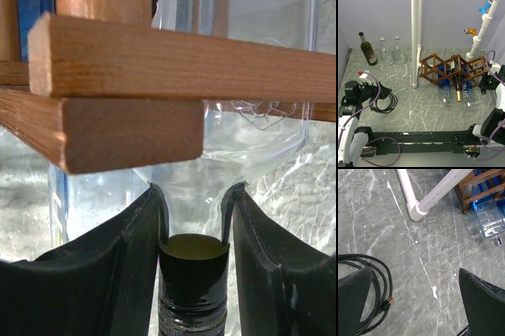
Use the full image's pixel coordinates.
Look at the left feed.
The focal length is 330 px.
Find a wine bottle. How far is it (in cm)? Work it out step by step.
Location: (192, 269)
Edge pixels: (159, 284), (226, 285)
Apparent size = √((226 - 159)² + (285 - 284)²) = 67 px
True size ≈ 2.5 cm
Distance = focal length · true size / apparent size = 330 · 2.5 / 67 = 12.3 cm
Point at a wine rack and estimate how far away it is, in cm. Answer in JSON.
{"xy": [247, 67], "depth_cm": 4.9}
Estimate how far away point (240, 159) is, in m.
0.138
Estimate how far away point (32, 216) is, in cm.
31.5
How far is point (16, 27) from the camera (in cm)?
12.3
